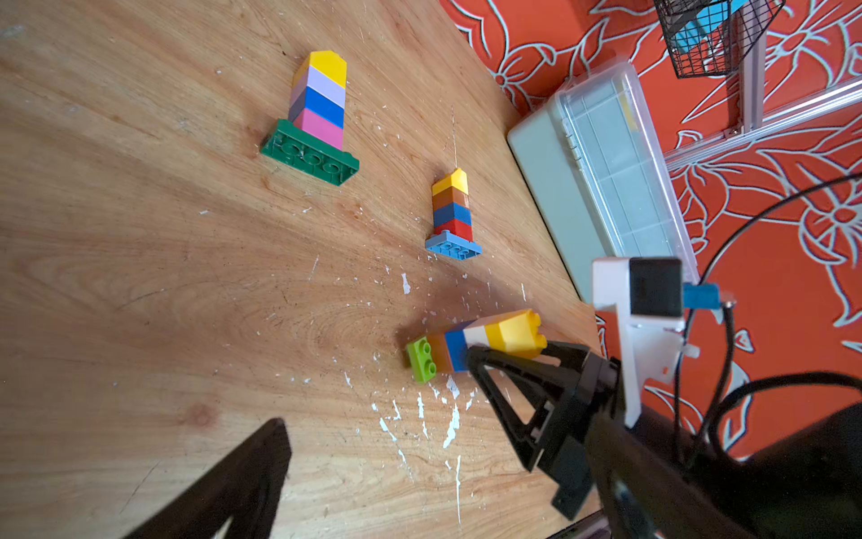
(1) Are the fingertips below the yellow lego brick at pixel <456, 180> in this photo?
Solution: yes
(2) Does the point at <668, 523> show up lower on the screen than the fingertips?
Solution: yes
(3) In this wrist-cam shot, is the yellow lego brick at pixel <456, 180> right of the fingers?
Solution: yes
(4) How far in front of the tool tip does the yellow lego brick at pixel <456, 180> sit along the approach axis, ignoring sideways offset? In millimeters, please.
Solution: 292 mm
